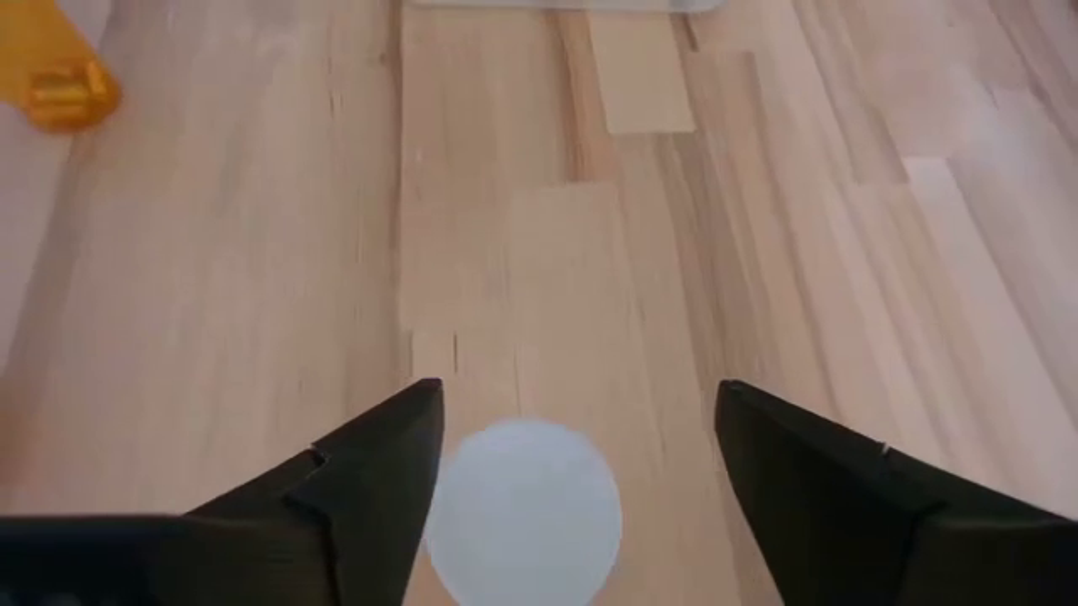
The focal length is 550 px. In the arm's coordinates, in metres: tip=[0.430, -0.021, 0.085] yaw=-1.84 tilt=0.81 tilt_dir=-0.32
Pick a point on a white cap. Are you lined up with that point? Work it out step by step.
White cap: pixel (524, 509)
Spot straight below the gripper: (574, 429)
Gap right in the image ≈ -0.012 m
Gap up in the image ≈ -0.018 m
Image right, in the arm's axes = (cos(yaw), sin(yaw)) = (cos(-1.84), sin(-1.84)) = (-0.266, -0.964)
Image up, in the arm's axes = (-sin(yaw), cos(yaw)) = (0.964, -0.266)
Move = gap right × image right + gap up × image up = -0.012 × (-0.266, -0.964) + (-0.018) × (0.964, -0.266) = (-0.014, 0.016) m
Goal = tip + move = (0.430, -0.021) + (-0.014, 0.016) = (0.416, -0.005) m
Distance to move = √((-0.014)² + 0.016²) = 0.021 m
Lined up (within 0.02 m)? 0.021 ≥ 0.02, so no
